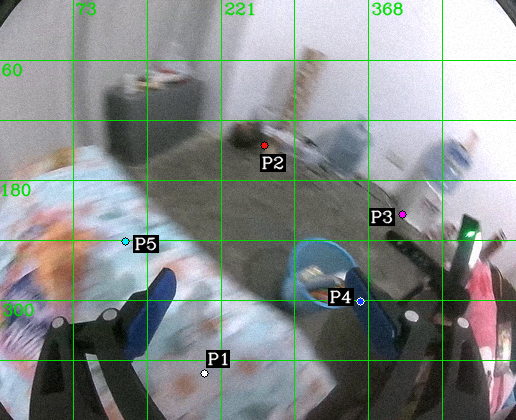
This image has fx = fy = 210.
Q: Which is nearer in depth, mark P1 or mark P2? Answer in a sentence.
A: That would be mark P1.
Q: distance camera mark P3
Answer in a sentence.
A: The camera is 1.388 m from mark P3.
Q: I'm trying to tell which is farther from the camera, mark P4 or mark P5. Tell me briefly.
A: Mark P5, by depth.
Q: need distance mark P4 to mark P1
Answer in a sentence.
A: My estimate is 0.162 m.
